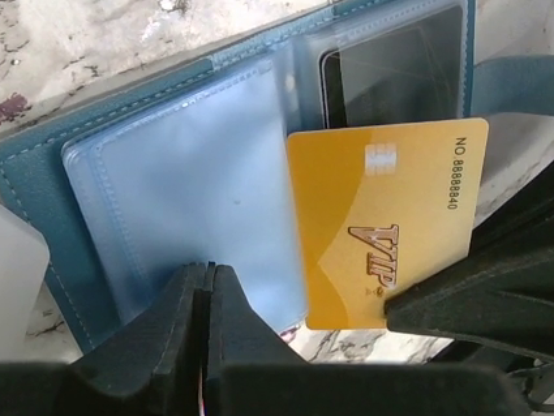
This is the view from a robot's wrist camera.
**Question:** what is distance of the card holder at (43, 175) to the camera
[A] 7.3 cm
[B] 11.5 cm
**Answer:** B

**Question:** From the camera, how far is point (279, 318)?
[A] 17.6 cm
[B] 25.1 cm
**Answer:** A

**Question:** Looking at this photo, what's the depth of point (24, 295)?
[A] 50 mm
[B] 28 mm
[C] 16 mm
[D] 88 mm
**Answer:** D

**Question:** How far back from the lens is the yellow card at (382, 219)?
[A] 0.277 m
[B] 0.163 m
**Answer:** B

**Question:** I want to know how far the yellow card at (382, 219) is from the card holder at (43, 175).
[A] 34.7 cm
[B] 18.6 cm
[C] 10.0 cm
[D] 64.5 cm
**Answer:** C

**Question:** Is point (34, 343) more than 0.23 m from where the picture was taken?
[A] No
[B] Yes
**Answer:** A

